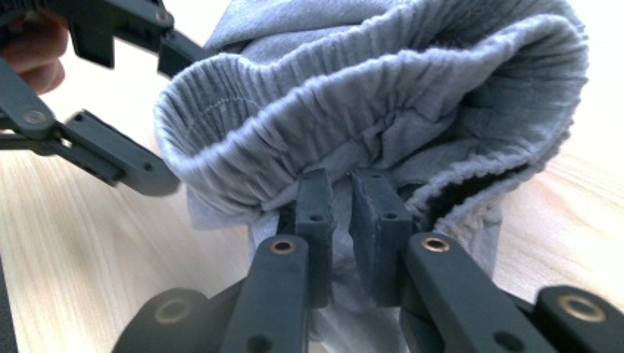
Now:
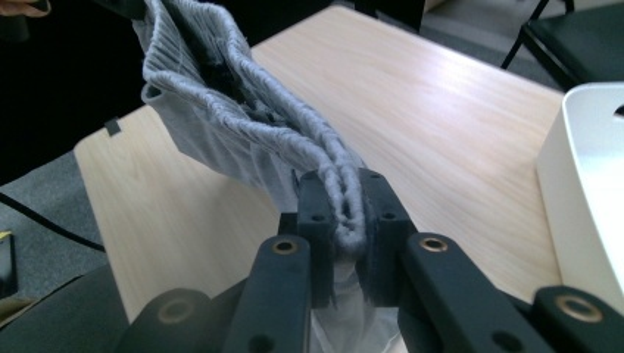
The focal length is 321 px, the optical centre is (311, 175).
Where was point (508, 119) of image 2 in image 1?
out of view
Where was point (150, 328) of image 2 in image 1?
on the gripper
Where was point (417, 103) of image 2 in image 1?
out of view
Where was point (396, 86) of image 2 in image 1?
out of view
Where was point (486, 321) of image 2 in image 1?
on the gripper
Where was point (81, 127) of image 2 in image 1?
hidden
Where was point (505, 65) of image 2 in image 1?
out of view
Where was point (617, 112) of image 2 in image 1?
out of view
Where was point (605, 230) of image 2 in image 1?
out of view
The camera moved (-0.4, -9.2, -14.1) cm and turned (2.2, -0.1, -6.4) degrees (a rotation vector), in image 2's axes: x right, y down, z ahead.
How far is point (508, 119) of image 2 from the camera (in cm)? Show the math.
Match in image 1: out of view, so can't triangulate
Depth by eye ≈ 42.3 cm
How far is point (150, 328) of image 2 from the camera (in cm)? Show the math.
Match in image 1: it moves with the camera, so can't triangulate
Depth by eye ≈ 5.2 cm
